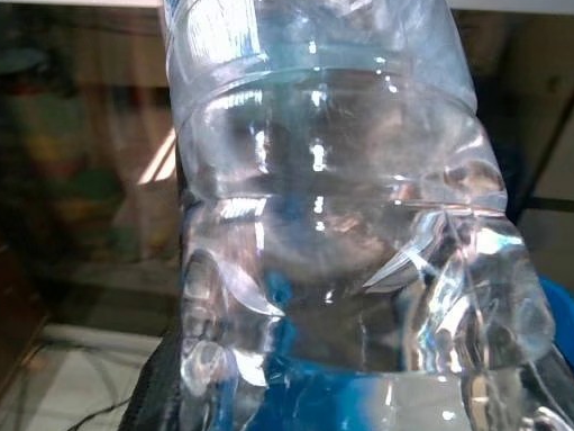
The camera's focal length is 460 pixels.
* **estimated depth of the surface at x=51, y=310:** 87.2 centimeters
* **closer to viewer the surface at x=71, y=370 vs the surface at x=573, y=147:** the surface at x=573, y=147
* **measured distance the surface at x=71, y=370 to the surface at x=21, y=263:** 24.8 centimeters
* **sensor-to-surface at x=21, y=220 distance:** 81.1 centimeters
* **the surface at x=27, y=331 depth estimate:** 80.9 centimeters
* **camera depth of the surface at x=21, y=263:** 80.6 centimeters
